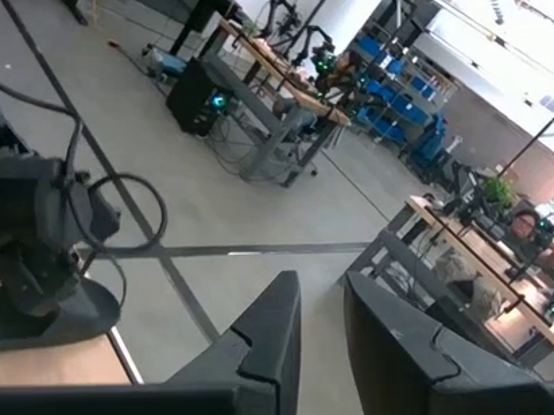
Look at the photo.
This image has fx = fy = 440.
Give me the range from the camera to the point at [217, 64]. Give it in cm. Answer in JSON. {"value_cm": 388.0}
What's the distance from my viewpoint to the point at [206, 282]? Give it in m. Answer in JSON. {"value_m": 2.340}
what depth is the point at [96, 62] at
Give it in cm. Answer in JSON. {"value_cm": 378.4}
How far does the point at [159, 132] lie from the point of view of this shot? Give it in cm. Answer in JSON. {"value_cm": 343.5}
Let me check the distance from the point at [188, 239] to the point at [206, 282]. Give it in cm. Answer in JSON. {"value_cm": 33.3}
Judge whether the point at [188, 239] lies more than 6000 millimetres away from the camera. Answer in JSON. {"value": false}
